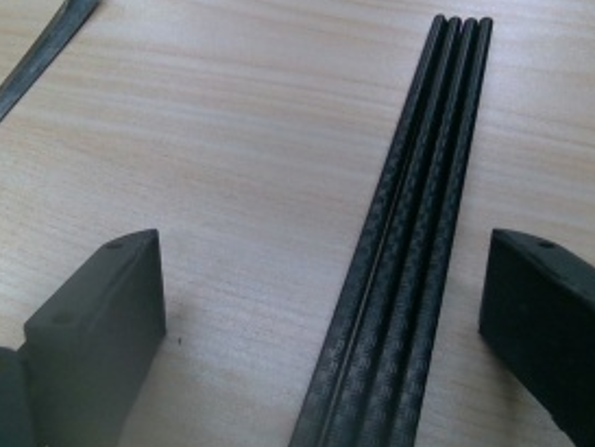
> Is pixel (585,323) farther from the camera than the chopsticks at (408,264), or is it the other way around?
the chopsticks at (408,264)
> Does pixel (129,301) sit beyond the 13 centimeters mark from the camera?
no
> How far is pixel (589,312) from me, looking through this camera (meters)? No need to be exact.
roughly 0.07 meters
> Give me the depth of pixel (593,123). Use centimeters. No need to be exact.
roughly 14 centimeters
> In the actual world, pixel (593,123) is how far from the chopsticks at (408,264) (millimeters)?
roughly 75 millimeters
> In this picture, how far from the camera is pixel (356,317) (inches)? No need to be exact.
roughly 4 inches
